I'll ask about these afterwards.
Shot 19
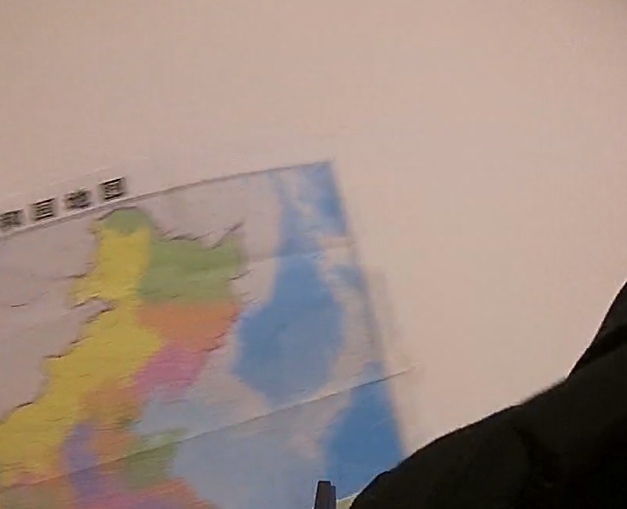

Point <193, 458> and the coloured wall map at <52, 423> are 191 millimeters apart.
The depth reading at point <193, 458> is 539 millimeters.
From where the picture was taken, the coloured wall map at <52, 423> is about 523 millimeters away.
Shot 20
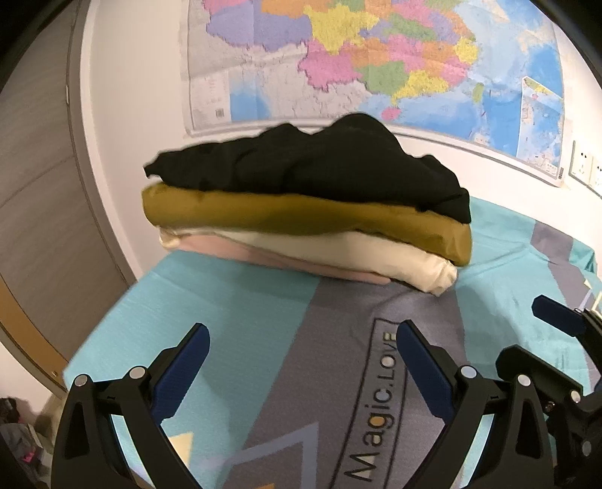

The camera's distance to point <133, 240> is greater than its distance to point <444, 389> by 943 millimeters.
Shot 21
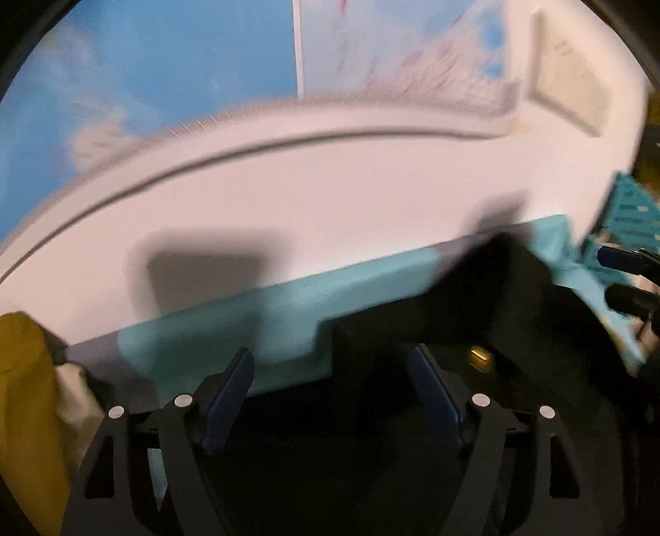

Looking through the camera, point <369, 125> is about 165 millimeters away.
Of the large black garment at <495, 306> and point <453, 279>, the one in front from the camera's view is the large black garment at <495, 306>.
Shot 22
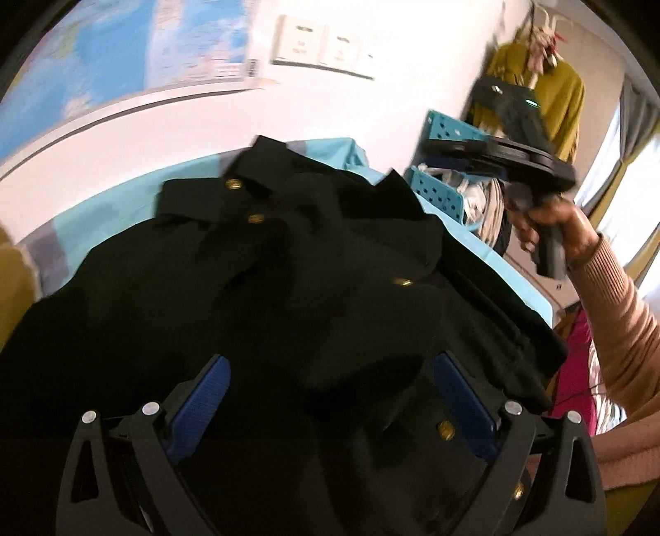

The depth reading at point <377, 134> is 566 millimeters.
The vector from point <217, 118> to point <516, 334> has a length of 491 millimeters.
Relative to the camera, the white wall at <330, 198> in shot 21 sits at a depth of 182 millimeters.
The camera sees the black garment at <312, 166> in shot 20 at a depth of 218 millimeters.
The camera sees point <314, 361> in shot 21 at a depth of 194 millimeters.
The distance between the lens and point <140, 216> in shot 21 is 143 millimeters.
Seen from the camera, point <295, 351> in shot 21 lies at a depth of 189 millimeters.
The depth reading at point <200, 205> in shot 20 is 263 millimeters.
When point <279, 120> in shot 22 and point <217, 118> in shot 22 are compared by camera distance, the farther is point <279, 120> in shot 22.
